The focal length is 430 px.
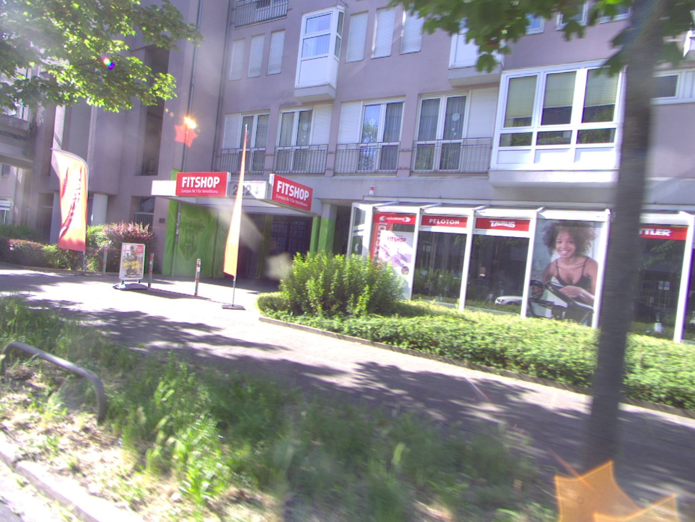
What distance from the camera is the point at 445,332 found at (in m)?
6.52

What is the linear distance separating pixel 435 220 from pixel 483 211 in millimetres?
1136

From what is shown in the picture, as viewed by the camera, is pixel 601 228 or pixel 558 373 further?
pixel 601 228

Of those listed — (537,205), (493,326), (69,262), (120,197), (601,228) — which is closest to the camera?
(493,326)

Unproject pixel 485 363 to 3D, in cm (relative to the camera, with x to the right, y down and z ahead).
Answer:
(196, 141, 615)

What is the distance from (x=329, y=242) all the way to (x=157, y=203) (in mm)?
6598

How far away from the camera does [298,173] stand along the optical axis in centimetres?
1518

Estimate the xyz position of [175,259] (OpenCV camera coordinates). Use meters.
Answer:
(-6.33, -0.06, 15.53)

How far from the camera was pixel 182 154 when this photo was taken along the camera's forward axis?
1554 centimetres

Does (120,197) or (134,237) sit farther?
(120,197)

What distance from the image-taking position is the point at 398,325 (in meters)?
6.90

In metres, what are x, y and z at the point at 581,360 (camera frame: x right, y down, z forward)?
(3.03, 1.24, 5.65)

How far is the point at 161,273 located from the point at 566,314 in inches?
507

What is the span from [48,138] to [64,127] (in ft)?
11.3

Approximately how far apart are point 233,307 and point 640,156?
8.60m

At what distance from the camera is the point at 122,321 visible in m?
6.69

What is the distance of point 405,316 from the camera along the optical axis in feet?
24.9

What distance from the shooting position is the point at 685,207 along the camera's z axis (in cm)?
979

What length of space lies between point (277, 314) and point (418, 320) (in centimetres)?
274

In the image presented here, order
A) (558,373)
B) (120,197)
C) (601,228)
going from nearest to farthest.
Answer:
1. (558,373)
2. (601,228)
3. (120,197)

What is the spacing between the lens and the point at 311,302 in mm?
8100

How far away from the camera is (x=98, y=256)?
13.4 m

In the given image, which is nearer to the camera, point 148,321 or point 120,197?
point 148,321
